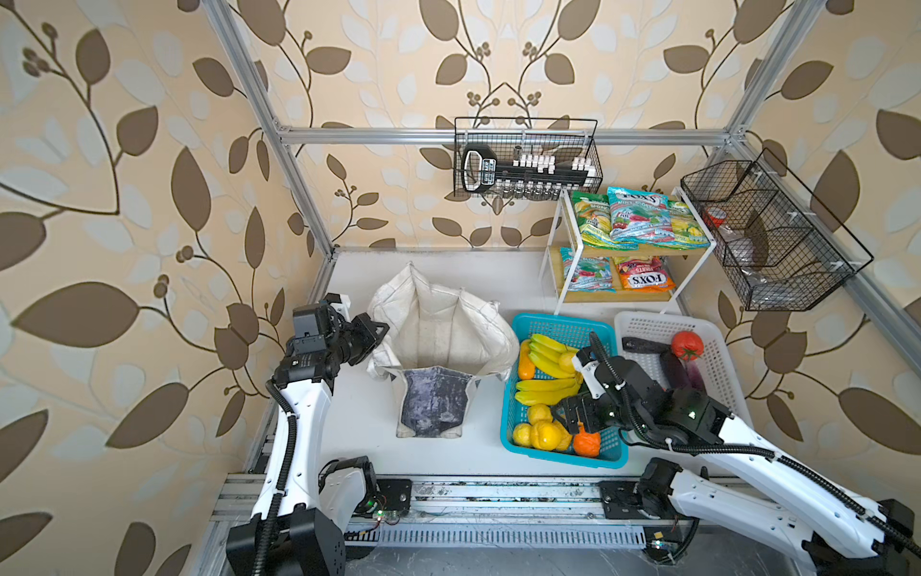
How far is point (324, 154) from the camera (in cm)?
100.0
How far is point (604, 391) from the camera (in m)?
0.56
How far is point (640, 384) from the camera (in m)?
0.53
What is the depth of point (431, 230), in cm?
120.1
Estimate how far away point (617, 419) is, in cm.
59.6
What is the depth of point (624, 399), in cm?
53.2
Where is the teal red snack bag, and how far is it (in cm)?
(637, 217), 75.8 cm
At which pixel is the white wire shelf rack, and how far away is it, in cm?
(567, 219), 79.7 cm
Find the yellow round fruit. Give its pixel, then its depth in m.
(521, 435), 0.795 m
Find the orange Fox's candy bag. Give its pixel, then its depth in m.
(645, 275), 0.916 m
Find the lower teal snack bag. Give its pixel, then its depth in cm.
(592, 274), 90.6 cm
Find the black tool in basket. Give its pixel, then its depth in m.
(480, 169), 0.851 m
